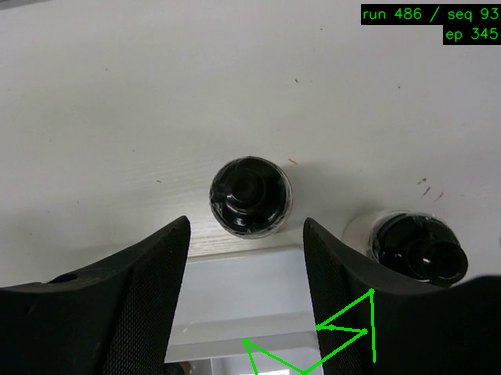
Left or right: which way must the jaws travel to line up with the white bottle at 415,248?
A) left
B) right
B
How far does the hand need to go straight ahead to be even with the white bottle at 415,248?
0.010 meters
